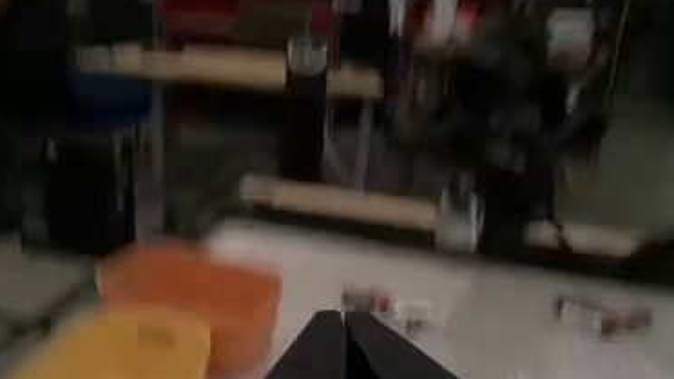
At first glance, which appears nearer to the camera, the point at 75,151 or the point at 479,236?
the point at 479,236

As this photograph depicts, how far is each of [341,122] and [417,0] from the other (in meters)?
0.958

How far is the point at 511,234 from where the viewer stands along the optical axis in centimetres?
74.7

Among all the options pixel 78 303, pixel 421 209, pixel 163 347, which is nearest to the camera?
pixel 163 347

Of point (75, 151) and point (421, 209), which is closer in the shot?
point (421, 209)

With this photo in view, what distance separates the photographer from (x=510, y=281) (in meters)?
0.701

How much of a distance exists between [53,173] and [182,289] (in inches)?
87.32

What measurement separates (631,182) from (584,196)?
540mm

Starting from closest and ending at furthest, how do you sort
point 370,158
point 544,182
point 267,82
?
1. point 544,182
2. point 267,82
3. point 370,158

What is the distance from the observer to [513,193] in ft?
2.381

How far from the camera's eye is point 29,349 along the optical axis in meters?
1.846

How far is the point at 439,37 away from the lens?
2.784 metres

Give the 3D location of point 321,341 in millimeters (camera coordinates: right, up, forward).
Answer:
(-2, -23, 88)

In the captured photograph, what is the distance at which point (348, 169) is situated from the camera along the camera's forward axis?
350.3 centimetres

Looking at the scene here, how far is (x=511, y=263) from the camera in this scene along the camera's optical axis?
29.31 inches

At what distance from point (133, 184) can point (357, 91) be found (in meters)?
1.176

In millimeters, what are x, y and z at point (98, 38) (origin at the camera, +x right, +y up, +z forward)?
(-1633, 1026, 3964)

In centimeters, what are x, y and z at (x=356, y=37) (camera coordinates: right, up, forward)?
(10.3, 91.5, 366.1)

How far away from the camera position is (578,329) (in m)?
0.606

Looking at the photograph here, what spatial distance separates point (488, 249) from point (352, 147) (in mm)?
2784

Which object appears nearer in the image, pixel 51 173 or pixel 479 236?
pixel 479 236

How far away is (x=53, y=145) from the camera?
8.058 ft

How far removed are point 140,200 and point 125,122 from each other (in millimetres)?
545
